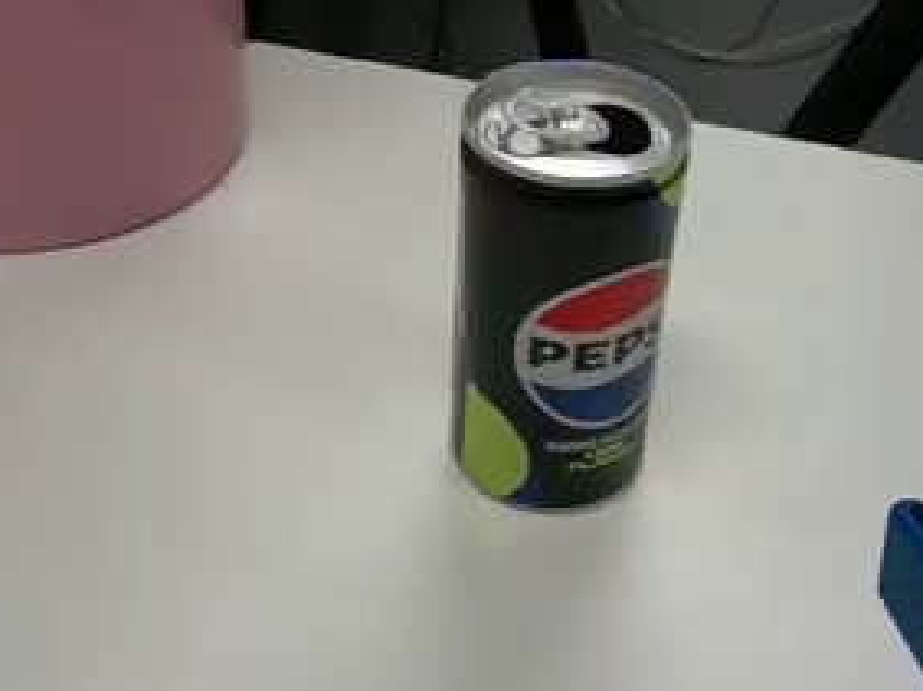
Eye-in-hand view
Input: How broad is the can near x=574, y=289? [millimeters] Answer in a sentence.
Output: The width across the can near x=574, y=289 works out to 49 millimeters.
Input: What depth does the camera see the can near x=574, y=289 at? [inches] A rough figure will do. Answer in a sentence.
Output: The estimated depth of the can near x=574, y=289 from the camera is 11 inches.
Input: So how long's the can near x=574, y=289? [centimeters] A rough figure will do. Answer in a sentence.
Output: The true length of the can near x=574, y=289, not its pixel size, is 11 centimeters.
